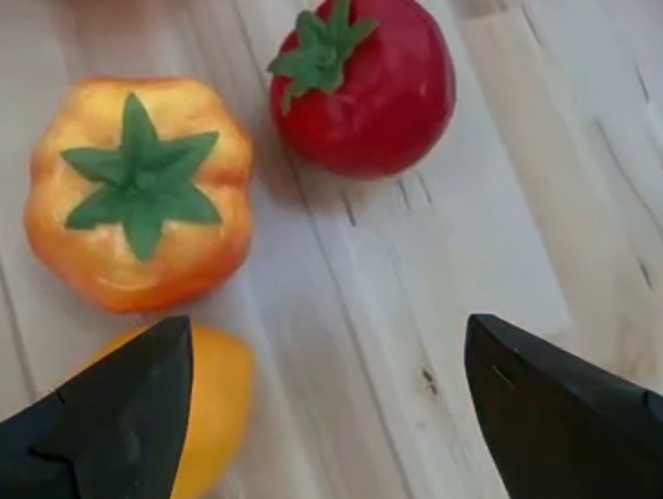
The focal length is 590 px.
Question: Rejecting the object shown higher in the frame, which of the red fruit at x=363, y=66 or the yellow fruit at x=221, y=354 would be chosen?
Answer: the yellow fruit

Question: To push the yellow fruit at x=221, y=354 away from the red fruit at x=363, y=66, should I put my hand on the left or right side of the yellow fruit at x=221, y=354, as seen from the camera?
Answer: right

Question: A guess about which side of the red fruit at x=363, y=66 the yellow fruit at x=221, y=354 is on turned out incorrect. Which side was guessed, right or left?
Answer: right

